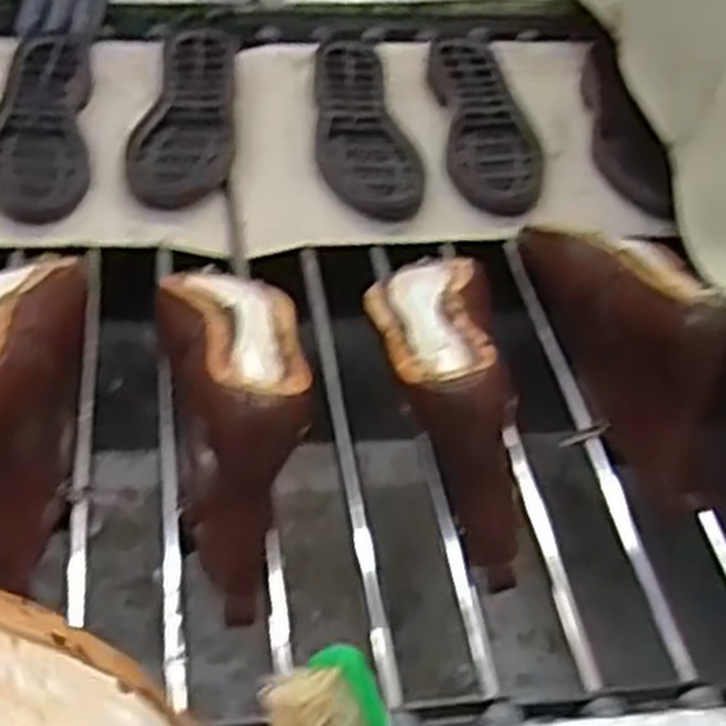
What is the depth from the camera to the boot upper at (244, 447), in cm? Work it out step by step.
Opposite edges: (209, 270), (253, 623)
True size parallel to the image plane ≈ 23.0 cm
Apparent size = √((253 − 209)² + (623 − 270)²) = 356 px
Focal length ≈ 1020 px
Depth = focal length × true size / apparent size = 1020 × 23.0 / 356 = 65.9 cm
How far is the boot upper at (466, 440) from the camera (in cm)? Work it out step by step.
Opposite edges: (386, 277), (514, 586)
True size parallel to the image plane ≈ 22.5 cm
Apparent size = √((514 − 386)² + (586 − 277)²) = 334 px
Depth = focal length × true size / apparent size = 1020 × 22.5 / 334 = 68.7 cm
